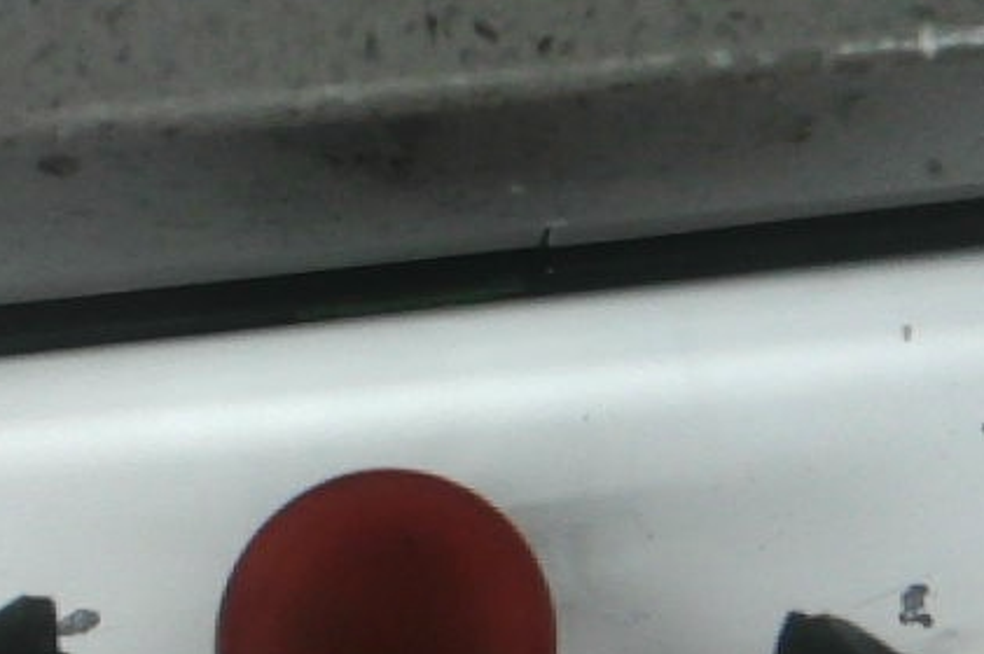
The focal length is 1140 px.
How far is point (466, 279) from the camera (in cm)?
21.6
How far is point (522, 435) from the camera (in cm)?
20.9
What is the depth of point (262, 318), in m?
0.215
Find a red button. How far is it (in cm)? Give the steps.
Pixel: (386, 624)
Opposite edges: (218, 645), (555, 645)
Size in pixels = 555 - 218 = 337 px
True size: about 3.8 cm
Depth = focal length * true size / size in pixels = 1140 * 3.8 / 337 = 12.9 cm
